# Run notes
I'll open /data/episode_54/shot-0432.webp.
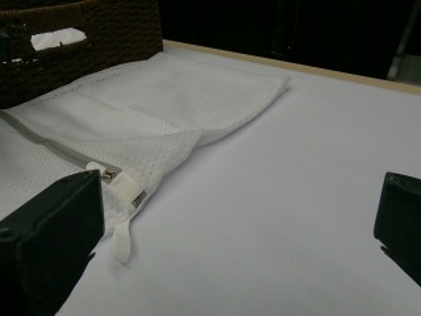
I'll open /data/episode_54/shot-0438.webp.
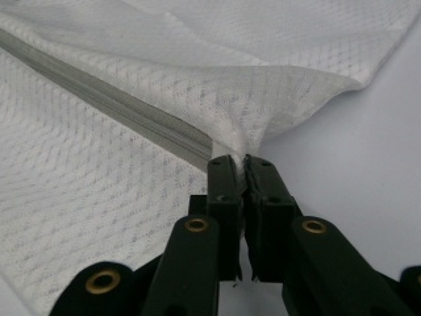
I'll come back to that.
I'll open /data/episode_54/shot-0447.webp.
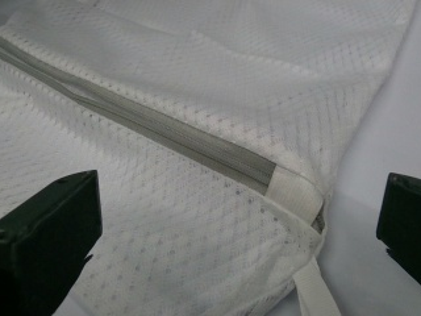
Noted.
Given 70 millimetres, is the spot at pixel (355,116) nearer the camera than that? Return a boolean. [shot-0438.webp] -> False
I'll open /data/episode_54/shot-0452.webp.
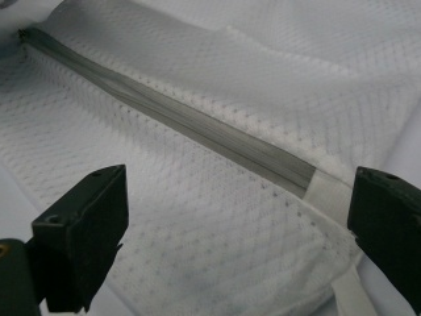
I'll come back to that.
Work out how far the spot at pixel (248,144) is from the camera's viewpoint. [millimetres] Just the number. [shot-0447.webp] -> 132
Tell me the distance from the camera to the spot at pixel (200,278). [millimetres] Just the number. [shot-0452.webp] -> 118
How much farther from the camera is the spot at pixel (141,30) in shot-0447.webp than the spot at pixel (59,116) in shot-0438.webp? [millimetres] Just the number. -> 72
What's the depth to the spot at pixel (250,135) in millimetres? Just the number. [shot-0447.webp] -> 133
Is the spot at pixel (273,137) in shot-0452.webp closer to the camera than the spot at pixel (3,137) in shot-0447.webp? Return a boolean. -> True
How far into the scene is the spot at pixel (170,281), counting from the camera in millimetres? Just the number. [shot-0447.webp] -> 115
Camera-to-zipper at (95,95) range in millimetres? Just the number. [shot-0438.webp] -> 165
